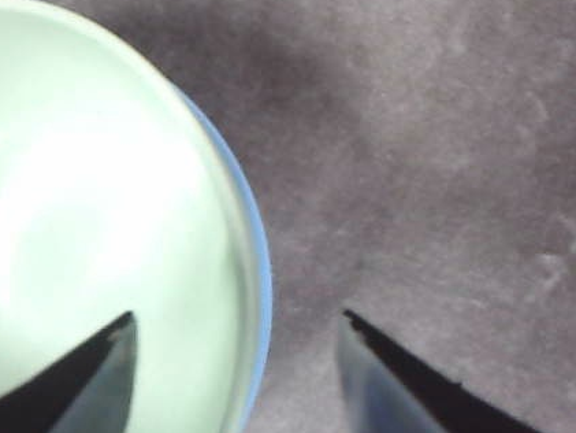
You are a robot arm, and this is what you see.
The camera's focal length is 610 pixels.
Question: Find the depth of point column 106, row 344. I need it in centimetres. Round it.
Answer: 11 cm

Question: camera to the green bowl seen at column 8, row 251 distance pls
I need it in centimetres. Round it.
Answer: 19 cm

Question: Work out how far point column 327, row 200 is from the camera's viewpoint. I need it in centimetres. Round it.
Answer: 20 cm

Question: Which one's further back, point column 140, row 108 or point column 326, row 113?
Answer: point column 326, row 113

